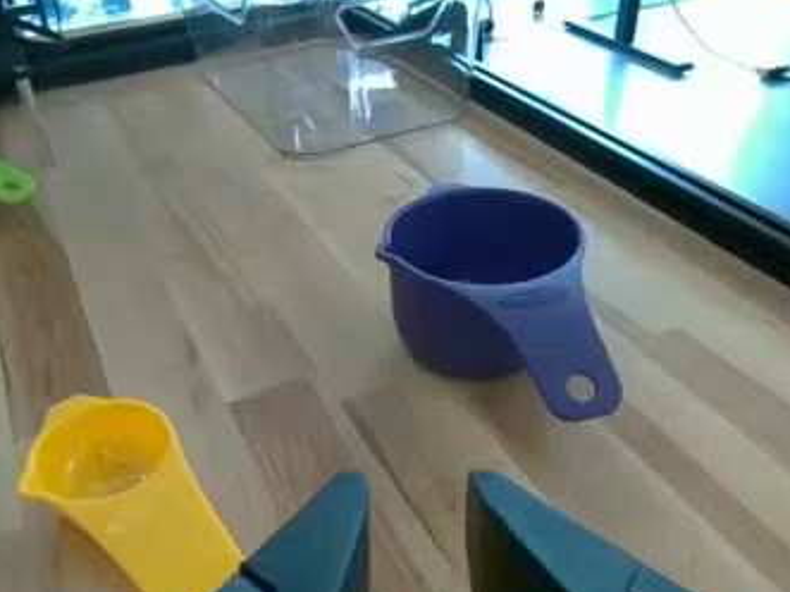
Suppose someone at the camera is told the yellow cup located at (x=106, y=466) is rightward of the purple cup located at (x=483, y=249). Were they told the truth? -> No
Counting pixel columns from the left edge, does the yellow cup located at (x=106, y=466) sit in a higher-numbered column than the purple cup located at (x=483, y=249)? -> No
